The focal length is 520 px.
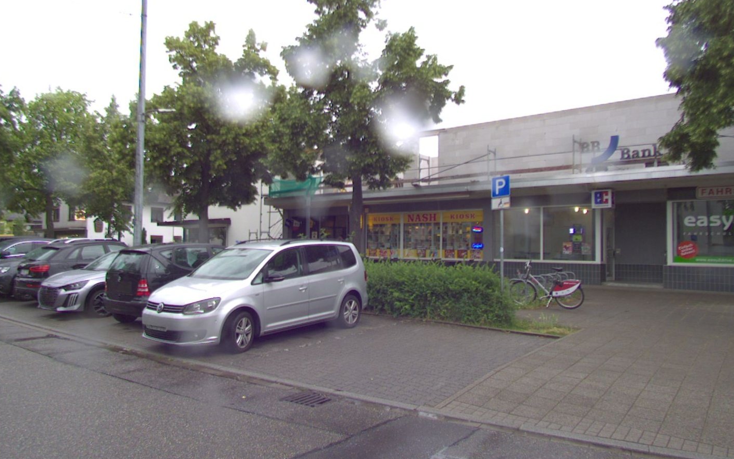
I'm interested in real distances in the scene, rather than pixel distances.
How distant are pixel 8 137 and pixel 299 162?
24.6m

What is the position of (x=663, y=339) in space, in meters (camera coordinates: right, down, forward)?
(4.85, 1.75, 8.83)

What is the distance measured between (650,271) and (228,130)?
54.8 feet

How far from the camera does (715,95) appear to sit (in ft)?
35.0

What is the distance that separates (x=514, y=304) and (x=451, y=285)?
48.0 inches

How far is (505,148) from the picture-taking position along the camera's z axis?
2073 cm

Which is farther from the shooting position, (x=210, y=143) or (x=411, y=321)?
(x=210, y=143)

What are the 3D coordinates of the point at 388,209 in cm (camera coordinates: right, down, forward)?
(97, -94, 2432)

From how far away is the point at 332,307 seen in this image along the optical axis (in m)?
9.17

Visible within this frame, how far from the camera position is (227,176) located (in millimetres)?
24401

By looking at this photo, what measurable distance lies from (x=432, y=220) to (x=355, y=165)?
6379mm

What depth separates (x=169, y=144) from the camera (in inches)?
777

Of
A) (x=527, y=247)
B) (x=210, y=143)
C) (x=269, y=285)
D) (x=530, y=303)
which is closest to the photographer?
(x=269, y=285)

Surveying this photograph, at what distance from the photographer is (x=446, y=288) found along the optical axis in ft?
34.6

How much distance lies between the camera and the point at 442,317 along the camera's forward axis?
10431 mm

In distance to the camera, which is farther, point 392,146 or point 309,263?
point 392,146

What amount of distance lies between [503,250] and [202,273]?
51.3ft

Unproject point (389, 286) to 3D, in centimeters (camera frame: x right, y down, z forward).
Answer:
(48, 119, 1115)

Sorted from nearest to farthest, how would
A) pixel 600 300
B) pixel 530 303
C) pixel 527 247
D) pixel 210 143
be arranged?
pixel 530 303, pixel 600 300, pixel 527 247, pixel 210 143

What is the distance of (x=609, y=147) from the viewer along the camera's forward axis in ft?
58.5

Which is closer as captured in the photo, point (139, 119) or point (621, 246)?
point (139, 119)

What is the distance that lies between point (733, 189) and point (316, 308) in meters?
14.8

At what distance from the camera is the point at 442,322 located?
33.8 ft
